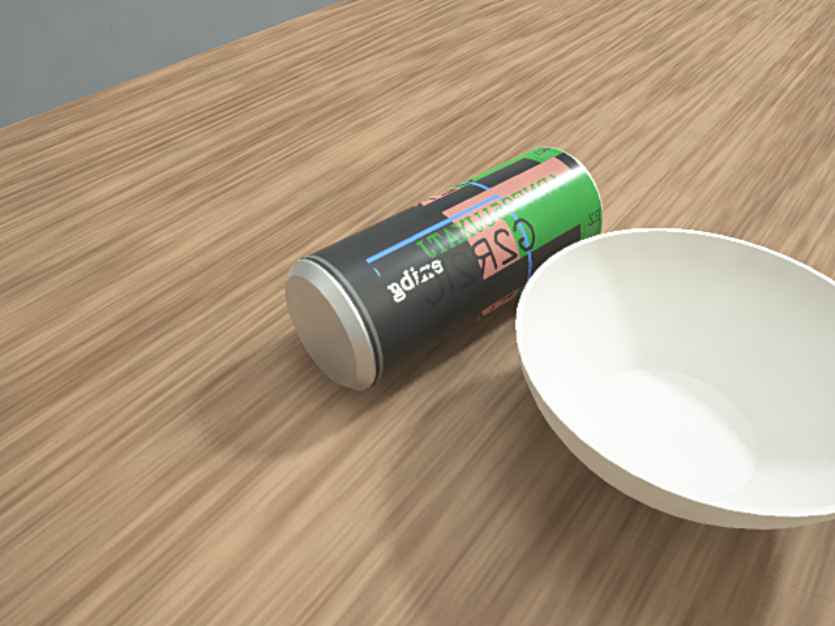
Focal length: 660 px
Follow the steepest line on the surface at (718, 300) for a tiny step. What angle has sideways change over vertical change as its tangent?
35 deg
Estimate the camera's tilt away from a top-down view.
47 deg
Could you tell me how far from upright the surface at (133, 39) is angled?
0 deg
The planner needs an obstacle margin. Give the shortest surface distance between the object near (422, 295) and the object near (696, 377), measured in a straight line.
20 mm
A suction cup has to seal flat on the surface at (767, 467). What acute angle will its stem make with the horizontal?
46 deg
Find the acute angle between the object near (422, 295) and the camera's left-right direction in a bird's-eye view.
41 deg
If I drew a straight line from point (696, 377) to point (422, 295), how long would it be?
111 mm
